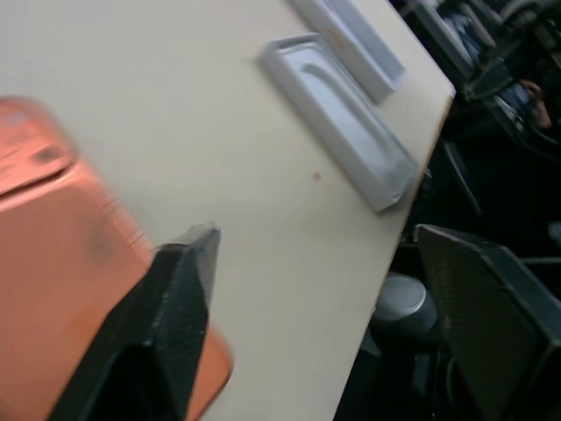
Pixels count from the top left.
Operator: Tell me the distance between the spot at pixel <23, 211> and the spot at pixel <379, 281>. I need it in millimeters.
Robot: 212
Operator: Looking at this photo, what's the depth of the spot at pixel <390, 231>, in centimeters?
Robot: 28
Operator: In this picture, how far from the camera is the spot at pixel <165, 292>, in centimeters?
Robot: 6
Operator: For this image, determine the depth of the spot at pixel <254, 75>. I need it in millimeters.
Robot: 251
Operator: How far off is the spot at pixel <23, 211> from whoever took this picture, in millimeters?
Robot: 126
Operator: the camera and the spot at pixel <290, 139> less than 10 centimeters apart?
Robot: no
